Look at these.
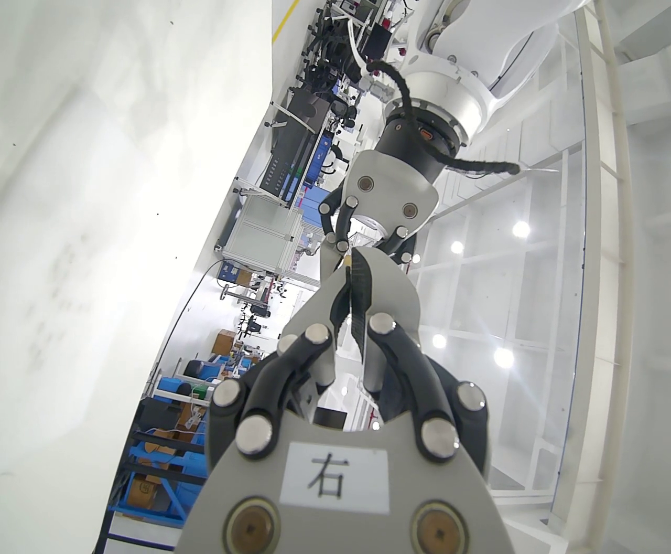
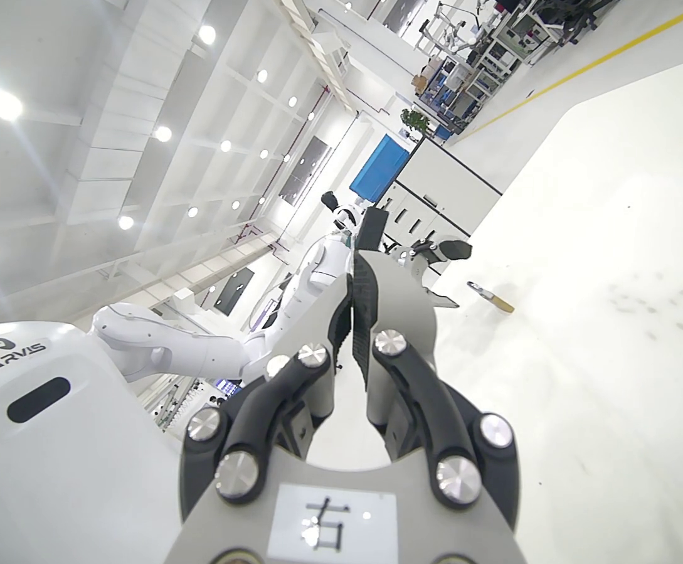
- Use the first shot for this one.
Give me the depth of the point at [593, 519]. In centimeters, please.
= 206
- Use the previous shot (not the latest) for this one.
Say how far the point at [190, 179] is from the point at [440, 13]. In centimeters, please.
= 34
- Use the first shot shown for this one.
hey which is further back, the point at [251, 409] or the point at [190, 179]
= point at [190, 179]
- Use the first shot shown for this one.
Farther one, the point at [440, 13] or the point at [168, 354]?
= point at [168, 354]
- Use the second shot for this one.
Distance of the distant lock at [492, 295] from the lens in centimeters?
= 40
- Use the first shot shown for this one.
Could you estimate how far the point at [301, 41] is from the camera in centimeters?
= 308
